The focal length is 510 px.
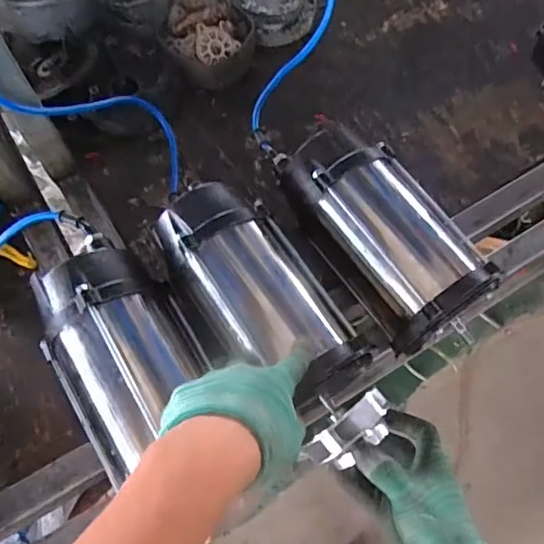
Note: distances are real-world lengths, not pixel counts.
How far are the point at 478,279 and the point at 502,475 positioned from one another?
105.1cm

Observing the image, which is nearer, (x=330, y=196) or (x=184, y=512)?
(x=184, y=512)

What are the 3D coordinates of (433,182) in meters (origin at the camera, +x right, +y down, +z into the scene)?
(0.225, -0.124, 0.713)

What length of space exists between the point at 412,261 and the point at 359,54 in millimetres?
424

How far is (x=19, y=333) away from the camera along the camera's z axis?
2.042ft

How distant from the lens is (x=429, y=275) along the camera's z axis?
1.744 ft

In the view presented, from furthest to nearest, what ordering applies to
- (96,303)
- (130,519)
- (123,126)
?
(123,126) > (96,303) > (130,519)

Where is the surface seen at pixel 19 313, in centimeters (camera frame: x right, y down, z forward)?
(-30.1, 5.1, 63.1)

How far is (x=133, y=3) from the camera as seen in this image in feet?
2.557

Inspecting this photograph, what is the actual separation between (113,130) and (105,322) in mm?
321

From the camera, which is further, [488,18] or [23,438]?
[488,18]

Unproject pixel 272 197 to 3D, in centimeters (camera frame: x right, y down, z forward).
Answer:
(0.1, -10.2, 72.1)

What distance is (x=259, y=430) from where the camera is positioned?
32.0cm

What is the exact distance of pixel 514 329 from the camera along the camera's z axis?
1461mm

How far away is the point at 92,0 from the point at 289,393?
0.673 metres

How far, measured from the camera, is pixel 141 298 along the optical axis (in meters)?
0.537

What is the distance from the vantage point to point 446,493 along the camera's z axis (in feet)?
1.456

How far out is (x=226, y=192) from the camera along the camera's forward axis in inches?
22.08

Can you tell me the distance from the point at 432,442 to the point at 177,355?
0.876 feet

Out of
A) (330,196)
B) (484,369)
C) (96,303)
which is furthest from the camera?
(484,369)

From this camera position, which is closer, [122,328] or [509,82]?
[122,328]

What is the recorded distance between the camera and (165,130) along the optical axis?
719 millimetres

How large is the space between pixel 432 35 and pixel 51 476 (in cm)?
80.9
